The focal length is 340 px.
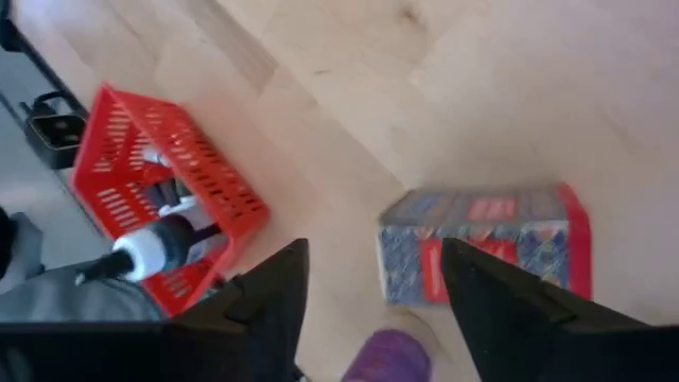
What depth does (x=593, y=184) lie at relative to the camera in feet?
0.540

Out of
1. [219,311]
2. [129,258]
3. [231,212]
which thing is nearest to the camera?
[219,311]

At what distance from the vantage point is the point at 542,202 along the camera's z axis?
0.487ft

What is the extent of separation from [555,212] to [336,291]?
0.552 feet

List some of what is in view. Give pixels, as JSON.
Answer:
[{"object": "red-and-blue patterned box", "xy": [483, 244]}]

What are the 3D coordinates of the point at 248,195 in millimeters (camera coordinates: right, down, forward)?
(-68, 2, 252)

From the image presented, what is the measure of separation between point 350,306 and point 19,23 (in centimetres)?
46.8

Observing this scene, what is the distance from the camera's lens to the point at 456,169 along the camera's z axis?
19.4 centimetres

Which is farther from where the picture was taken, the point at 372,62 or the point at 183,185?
the point at 183,185

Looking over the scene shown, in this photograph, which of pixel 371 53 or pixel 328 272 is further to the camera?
pixel 328 272

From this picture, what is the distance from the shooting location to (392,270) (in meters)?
0.148

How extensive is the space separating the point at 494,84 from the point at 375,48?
0.229 feet

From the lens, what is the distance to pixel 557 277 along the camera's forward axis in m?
0.120

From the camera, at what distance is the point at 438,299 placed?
14.0cm

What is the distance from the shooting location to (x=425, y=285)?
142mm

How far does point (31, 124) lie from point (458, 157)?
35.5 cm

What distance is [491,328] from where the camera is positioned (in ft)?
0.253

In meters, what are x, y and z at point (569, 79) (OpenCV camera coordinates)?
(0.106, -0.053, 0.159)
